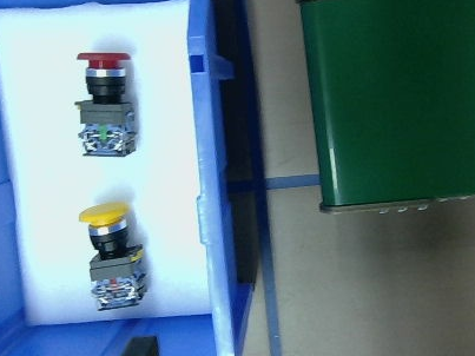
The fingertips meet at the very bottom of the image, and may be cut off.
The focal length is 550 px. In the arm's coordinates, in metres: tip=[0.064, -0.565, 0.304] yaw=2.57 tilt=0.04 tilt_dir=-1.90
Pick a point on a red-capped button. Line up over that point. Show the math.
Red-capped button: at (103, 98)
Going straight down, the gripper lands at: (309, 192)
Error right in the image ≈ -0.152 m
Error up in the image ≈ 0.082 m
Image right, in the arm's axes = (cos(yaw), sin(yaw)) = (cos(2.57), sin(2.57)) = (-0.841, 0.541)
Image up, in the arm's axes = (-sin(yaw), cos(yaw)) = (-0.541, -0.841)
Move = error right × image right + error up × image up = -0.152 × (-0.841, 0.541) + 0.082 × (-0.541, -0.841) = (0.083, -0.151) m
Goal = tip + move = (0.064, -0.565) + (0.083, -0.151) = (0.147, -0.716) m
Distance to move = √(0.083² + (-0.151)²) = 0.172 m
Lined up to begin with (within 0.02 m)? 0.172 ≥ 0.02, so no
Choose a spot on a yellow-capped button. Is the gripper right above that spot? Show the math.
Yellow-capped button: at (112, 258)
Going straight down, the gripper lands at: (309, 192)
Error right in the image ≈ -0.151 m
Error up in the image ≈ -0.040 m
Image right, in the arm's axes = (cos(yaw), sin(yaw)) = (cos(2.57), sin(2.57)) = (-0.841, 0.541)
Image up, in the arm's axes = (-sin(yaw), cos(yaw)) = (-0.541, -0.841)
Move = error right × image right + error up × image up = -0.151 × (-0.841, 0.541) + (-0.040) × (-0.541, -0.841) = (0.149, -0.048) m
Goal = tip + move = (0.064, -0.565) + (0.149, -0.048) = (0.213, -0.613) m
Distance to move = √(0.149² + (-0.048)²) = 0.157 m
Lined up (within 0.02 m)? 0.157 ≥ 0.02, so no
